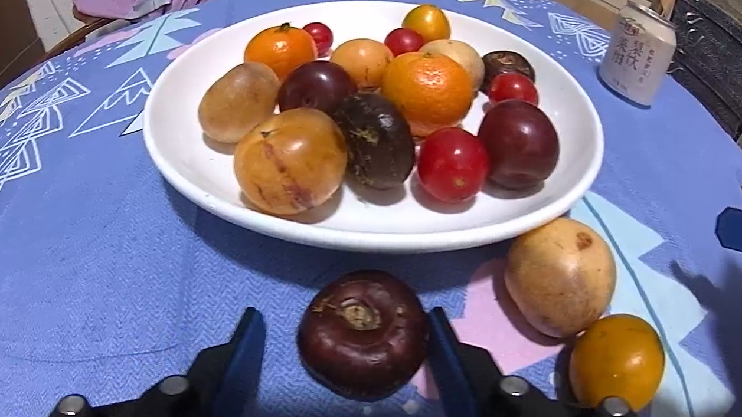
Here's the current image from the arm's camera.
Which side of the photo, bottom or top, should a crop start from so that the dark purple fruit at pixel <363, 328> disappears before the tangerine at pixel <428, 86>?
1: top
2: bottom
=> 2
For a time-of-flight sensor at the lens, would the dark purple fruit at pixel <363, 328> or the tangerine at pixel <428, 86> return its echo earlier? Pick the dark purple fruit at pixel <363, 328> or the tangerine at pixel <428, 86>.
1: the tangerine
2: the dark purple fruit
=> 2
